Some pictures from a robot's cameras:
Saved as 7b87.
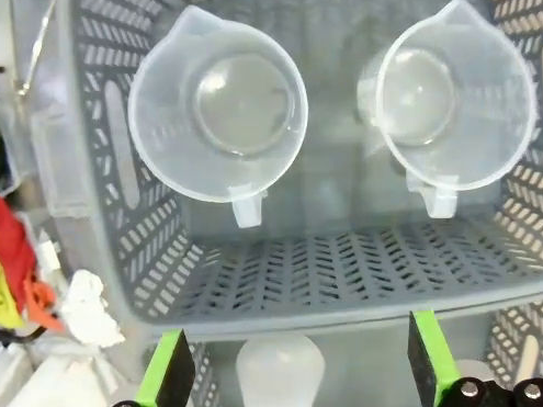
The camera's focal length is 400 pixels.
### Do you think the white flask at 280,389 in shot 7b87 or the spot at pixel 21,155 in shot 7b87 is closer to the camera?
The white flask at 280,389 in shot 7b87 is nearer the lens.

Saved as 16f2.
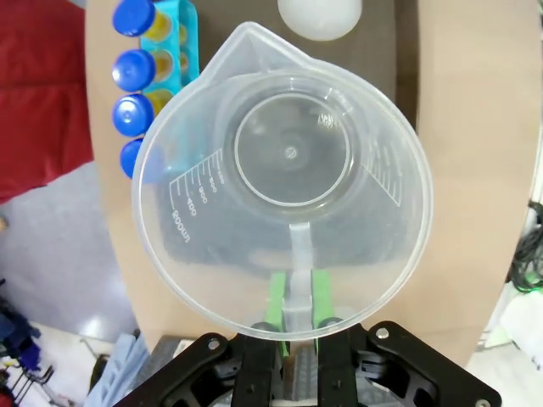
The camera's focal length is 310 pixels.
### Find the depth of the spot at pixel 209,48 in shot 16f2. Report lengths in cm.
Close to 29.2 centimeters.

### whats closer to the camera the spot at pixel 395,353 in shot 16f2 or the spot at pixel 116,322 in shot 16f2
It looks like the spot at pixel 395,353 in shot 16f2 is nearer.

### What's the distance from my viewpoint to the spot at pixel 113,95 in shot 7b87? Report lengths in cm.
The spot at pixel 113,95 in shot 7b87 sits about 23.4 centimeters away.

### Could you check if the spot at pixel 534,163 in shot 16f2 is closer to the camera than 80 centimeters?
yes

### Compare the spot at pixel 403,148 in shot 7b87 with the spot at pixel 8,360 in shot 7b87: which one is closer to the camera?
The spot at pixel 403,148 in shot 7b87 is in front.

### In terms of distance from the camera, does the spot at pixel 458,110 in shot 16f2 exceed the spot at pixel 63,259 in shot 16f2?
no

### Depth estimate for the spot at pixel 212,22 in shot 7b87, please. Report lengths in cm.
Roughly 18.8 centimeters from the viewpoint.

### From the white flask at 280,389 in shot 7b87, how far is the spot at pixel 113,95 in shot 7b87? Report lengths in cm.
That's roughly 25.3 centimeters.

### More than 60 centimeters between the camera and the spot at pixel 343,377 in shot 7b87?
no

